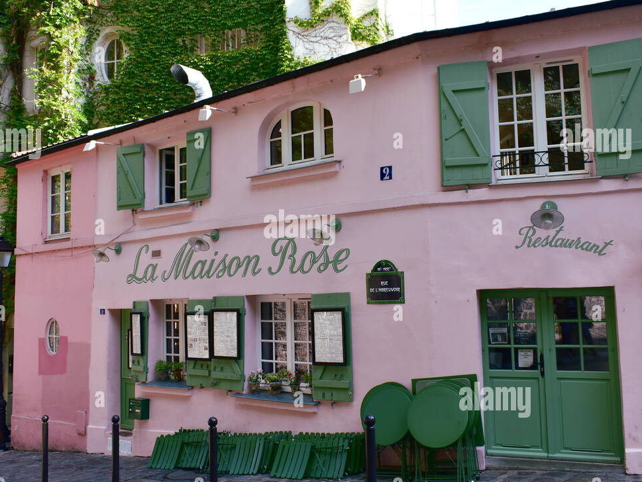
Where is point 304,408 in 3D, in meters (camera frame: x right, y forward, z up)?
(-0.23, 8.39, -2.27)

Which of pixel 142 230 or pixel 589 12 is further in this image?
pixel 142 230

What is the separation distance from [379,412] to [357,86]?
4.05 meters

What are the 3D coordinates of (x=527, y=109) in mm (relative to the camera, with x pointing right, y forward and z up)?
(2538, 7798, 1610)

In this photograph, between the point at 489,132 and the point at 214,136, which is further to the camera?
the point at 214,136

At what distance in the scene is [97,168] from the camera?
1165 cm

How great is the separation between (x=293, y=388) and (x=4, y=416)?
702cm

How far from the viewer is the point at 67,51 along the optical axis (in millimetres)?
14660

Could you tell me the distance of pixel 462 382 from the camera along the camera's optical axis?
23.8 ft

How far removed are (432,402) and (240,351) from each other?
332cm

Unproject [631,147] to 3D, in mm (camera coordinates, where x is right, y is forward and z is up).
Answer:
(3466, 7111, 1040)

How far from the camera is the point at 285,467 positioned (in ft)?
25.8

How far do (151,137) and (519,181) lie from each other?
637 centimetres

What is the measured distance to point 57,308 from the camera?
12044mm

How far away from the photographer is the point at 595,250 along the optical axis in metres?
7.17

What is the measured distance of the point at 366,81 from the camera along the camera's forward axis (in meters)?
8.36

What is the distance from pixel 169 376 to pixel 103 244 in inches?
112

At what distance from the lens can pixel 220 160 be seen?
388 inches

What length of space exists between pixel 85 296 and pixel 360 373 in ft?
20.1

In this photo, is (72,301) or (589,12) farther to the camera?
(72,301)

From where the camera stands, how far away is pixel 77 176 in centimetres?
1198

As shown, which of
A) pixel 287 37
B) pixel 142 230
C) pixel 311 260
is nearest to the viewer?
pixel 311 260

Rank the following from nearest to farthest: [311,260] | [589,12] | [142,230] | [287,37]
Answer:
[589,12], [311,260], [142,230], [287,37]
